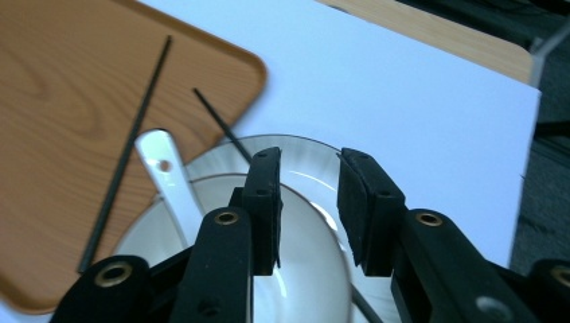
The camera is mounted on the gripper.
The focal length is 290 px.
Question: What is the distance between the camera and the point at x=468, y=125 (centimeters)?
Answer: 27.3 centimeters

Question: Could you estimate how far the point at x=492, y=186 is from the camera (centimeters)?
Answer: 24.4 centimeters

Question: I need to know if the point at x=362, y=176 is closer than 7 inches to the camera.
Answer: yes

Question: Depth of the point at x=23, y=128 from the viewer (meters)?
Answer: 0.248 meters

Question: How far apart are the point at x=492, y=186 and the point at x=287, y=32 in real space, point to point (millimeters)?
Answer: 249 millimeters

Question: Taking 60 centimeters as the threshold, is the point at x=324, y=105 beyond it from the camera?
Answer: no

